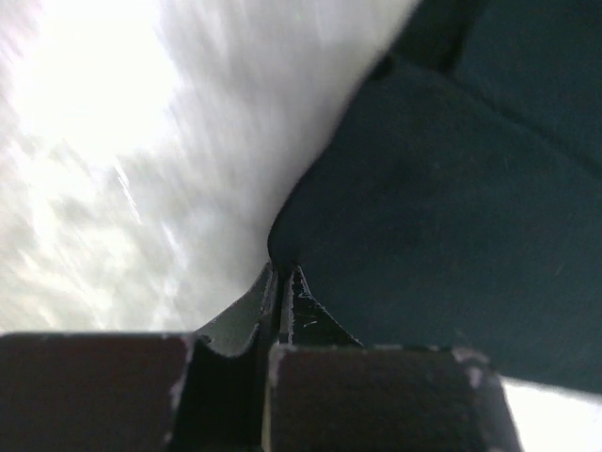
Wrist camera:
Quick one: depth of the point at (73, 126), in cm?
approx. 10.5 cm
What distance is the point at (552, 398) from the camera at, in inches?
approx. 8.6 in
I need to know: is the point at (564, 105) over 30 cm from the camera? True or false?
false
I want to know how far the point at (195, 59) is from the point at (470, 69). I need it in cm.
approx. 8.1 cm
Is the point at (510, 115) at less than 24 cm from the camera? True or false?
true
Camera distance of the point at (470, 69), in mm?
approx. 110 mm
